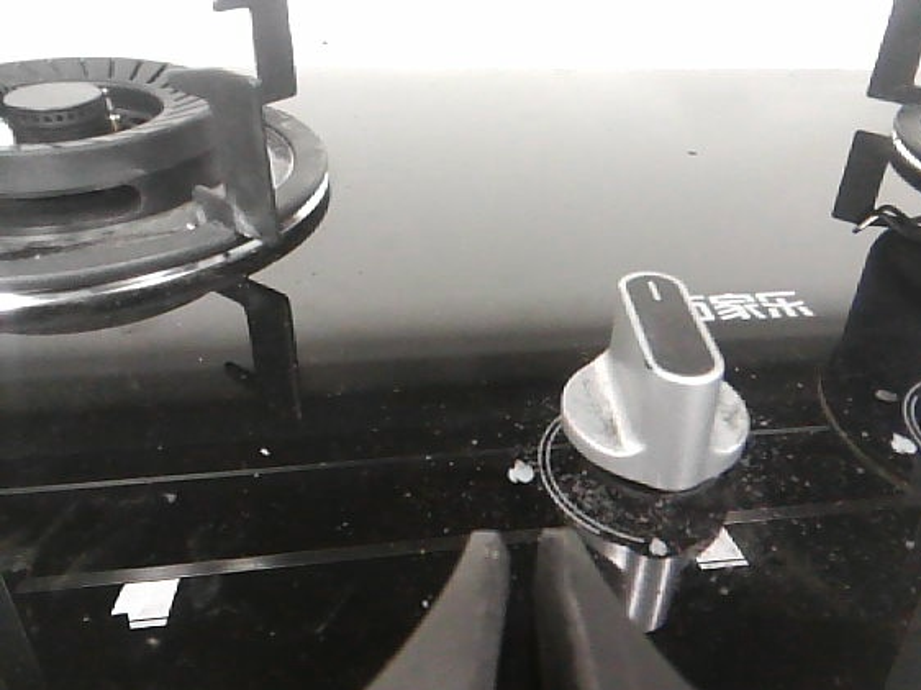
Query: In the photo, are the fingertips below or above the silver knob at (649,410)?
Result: below
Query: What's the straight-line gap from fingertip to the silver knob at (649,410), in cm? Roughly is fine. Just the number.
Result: 6
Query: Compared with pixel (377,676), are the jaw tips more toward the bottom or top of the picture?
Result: top
